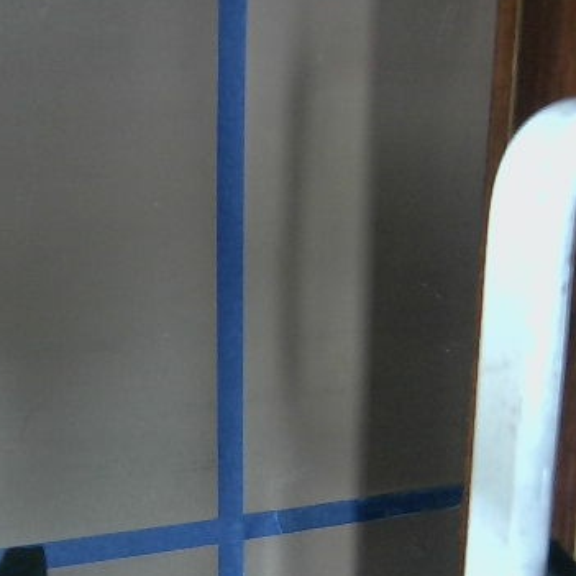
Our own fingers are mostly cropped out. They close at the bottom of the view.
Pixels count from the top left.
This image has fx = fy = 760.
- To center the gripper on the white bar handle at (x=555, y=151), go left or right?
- right
